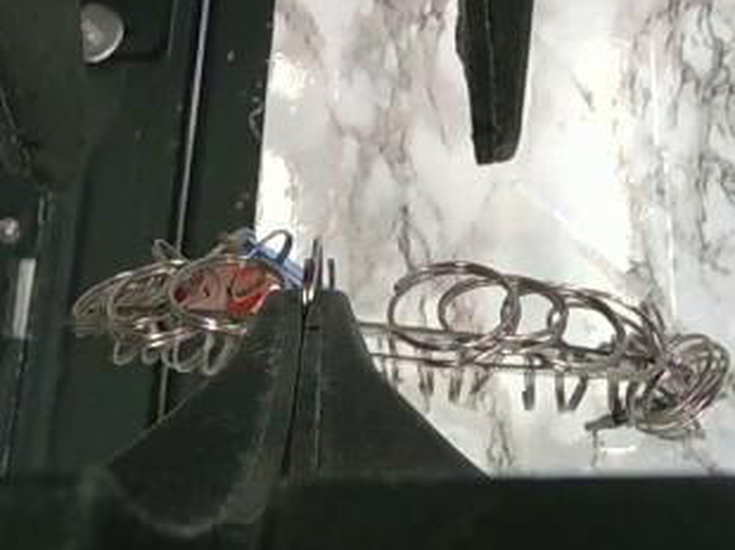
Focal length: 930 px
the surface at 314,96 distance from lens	42.2 cm
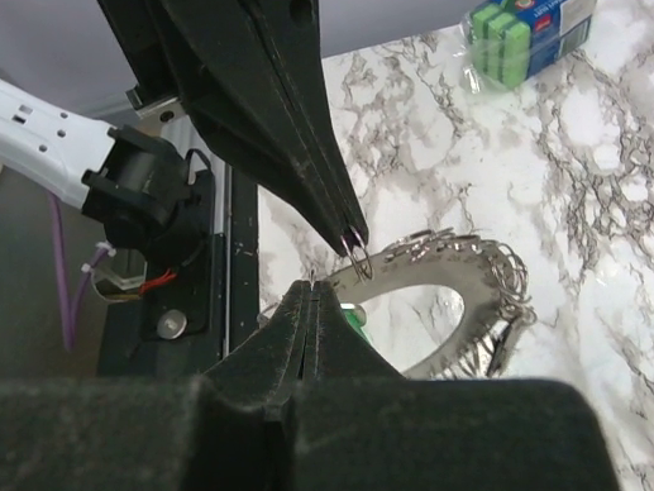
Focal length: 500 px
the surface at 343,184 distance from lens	16.8 cm
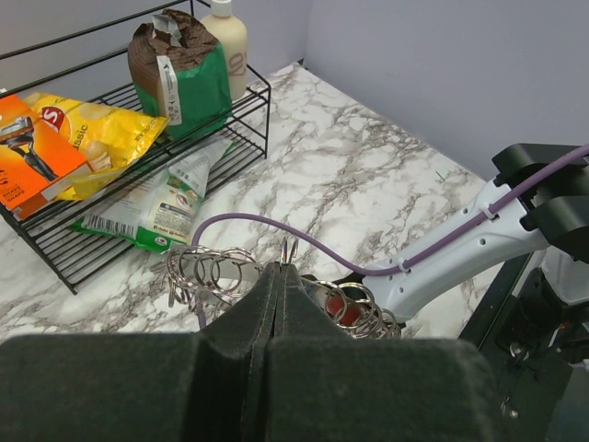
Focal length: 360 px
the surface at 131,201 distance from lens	53.0 cm
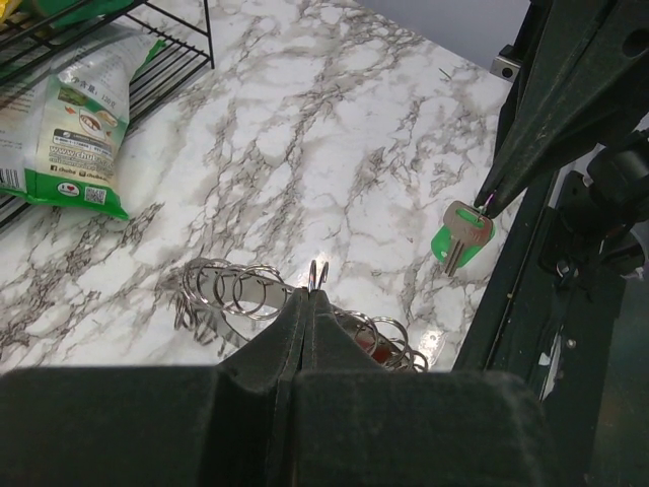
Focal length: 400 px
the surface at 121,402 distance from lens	3.1 cm
